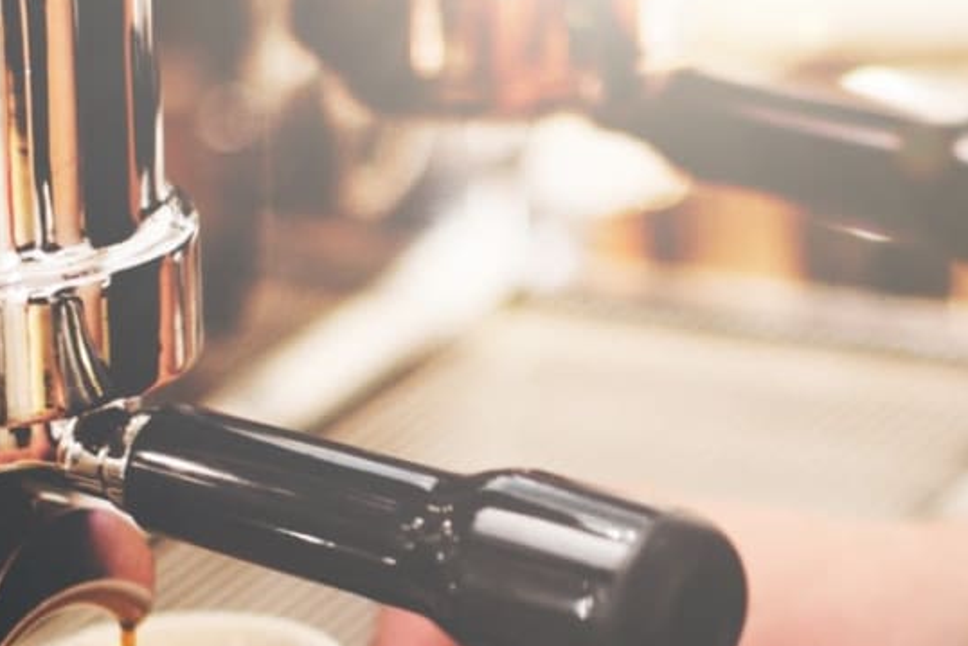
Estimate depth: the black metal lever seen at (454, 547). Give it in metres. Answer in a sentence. The depth of the black metal lever seen at (454, 547) is 0.613 m.
